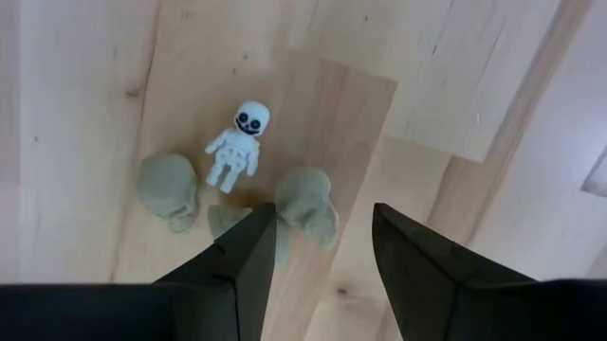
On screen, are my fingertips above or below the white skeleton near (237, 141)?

below

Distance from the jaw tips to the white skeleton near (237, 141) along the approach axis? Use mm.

8 millimeters

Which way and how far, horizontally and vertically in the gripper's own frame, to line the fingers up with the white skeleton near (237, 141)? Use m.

left by 0.033 meters, up by 0.027 meters

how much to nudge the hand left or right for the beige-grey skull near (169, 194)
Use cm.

left by 5.7 centimeters

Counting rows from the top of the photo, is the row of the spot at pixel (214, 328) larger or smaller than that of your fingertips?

larger

